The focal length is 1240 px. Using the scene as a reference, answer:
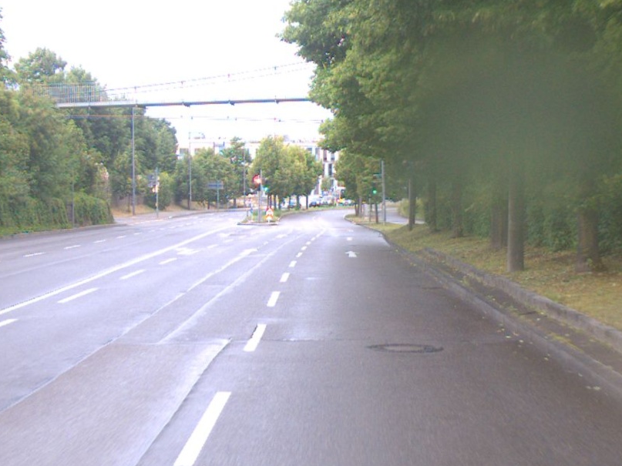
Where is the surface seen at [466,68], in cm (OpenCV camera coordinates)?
(361, -365, 2871)

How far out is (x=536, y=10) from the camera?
1719 centimetres

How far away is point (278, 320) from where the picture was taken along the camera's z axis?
16.9 metres

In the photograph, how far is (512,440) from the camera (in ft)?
27.1

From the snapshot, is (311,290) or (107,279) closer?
(311,290)

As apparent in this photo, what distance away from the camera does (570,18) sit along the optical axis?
56.7 ft

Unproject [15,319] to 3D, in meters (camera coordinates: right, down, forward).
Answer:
(-3.85, 1.07, 16.50)

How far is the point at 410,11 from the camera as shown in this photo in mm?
17701

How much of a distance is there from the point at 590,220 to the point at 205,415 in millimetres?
11396

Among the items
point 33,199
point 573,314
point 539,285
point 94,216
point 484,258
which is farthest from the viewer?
point 94,216

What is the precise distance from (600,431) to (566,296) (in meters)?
7.75

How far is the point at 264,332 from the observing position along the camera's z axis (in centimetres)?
1531

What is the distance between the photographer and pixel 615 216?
19636 millimetres

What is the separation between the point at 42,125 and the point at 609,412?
163 feet

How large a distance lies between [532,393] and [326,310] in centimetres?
833

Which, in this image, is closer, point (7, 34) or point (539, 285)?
point (539, 285)

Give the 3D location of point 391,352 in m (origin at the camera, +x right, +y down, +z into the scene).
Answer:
(0.85, 1.21, 13.20)

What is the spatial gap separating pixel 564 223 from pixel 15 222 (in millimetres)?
31064

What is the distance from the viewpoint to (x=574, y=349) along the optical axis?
1236 centimetres

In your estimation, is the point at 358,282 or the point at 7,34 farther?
the point at 7,34

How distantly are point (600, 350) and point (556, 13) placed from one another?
6.35 meters

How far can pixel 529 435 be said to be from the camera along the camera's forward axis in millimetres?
8497

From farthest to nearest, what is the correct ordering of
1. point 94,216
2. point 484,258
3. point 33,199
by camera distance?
1. point 94,216
2. point 33,199
3. point 484,258
